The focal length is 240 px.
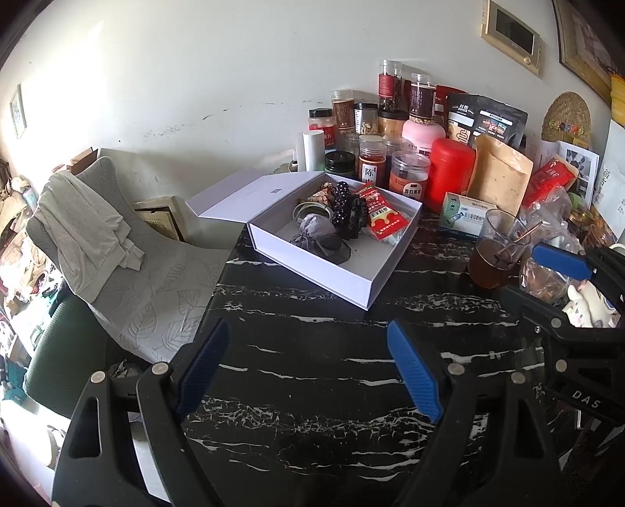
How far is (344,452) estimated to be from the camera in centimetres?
18.9

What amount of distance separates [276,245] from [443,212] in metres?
0.325

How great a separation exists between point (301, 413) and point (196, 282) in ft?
2.177

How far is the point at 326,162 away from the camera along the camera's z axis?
21.45 inches

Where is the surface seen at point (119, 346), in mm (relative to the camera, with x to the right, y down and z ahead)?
(-698, 352, 628)

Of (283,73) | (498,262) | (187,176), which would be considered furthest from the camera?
(187,176)

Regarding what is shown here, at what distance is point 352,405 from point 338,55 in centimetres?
73.1

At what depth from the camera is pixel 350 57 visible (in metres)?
0.469

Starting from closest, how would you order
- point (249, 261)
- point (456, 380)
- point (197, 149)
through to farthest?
point (456, 380)
point (249, 261)
point (197, 149)

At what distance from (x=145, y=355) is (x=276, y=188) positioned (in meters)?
0.653

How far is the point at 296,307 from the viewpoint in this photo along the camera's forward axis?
1.118 feet

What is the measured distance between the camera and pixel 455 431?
0.043m

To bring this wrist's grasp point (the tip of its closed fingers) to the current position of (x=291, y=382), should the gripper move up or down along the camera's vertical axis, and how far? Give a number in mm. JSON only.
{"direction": "down", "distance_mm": 124}

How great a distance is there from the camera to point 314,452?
0.630 ft

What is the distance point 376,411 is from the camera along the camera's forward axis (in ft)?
0.730

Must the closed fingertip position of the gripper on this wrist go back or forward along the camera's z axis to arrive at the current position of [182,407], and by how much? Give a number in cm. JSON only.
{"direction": "back", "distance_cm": 7.2}

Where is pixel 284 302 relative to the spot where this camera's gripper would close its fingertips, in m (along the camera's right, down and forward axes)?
(-0.036, 0.040, 0.218)

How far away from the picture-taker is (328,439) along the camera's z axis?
0.667ft

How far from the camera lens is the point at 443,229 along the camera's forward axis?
434 millimetres

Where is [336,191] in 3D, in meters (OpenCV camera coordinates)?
(0.055, -0.119, 0.463)

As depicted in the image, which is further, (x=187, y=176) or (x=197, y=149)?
(x=187, y=176)

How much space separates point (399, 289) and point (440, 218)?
0.665 feet

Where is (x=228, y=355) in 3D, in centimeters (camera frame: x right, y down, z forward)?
(-10.7, 13.9, 28.7)

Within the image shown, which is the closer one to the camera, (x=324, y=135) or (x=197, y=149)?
(x=324, y=135)

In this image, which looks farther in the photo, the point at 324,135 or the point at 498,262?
the point at 324,135

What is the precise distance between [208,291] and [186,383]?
2.417 ft

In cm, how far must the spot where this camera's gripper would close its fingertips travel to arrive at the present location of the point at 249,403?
19.6
